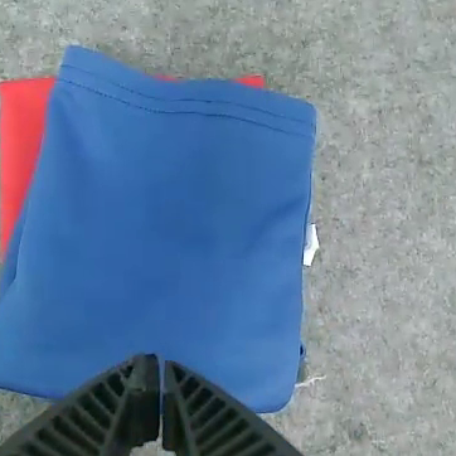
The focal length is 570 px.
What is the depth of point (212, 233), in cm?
27.4
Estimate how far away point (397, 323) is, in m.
0.38
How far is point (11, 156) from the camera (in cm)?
29.6
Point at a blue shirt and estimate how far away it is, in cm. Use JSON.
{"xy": [161, 229], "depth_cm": 27.2}
